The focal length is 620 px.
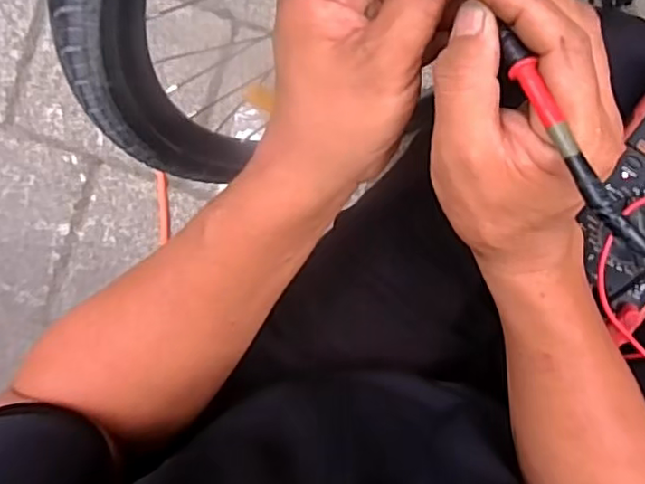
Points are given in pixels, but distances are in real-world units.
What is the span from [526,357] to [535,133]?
0.13 metres

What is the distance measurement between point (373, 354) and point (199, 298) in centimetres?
13.5

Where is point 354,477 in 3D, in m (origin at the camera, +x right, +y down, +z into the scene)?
(0.018, 0.113, 0.319)

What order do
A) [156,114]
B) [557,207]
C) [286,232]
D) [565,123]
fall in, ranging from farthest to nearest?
[156,114] > [286,232] > [557,207] > [565,123]

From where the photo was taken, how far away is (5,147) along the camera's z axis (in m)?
0.96

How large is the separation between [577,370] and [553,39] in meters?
0.18

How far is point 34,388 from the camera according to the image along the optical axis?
38.4 centimetres

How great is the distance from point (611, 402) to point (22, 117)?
87.4 cm

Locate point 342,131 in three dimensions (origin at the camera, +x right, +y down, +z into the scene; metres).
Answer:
(0.010, -0.051, 0.290)

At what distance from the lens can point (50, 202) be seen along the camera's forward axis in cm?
96.7

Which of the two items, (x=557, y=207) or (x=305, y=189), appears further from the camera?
(x=305, y=189)

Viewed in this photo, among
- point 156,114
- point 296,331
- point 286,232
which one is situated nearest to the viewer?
point 286,232

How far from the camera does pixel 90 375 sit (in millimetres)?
374

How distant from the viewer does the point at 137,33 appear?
45.0 centimetres

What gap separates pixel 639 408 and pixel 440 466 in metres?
0.12

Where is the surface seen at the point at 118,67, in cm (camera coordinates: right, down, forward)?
(-13.7, -12.3, 46.3)

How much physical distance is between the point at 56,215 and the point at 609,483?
2.743ft

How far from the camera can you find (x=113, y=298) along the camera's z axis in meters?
0.38

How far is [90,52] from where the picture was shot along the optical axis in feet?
1.42

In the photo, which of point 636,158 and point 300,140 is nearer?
point 300,140

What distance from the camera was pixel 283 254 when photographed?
35.4cm

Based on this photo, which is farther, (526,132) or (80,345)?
(80,345)

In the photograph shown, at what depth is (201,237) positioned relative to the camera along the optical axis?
344mm
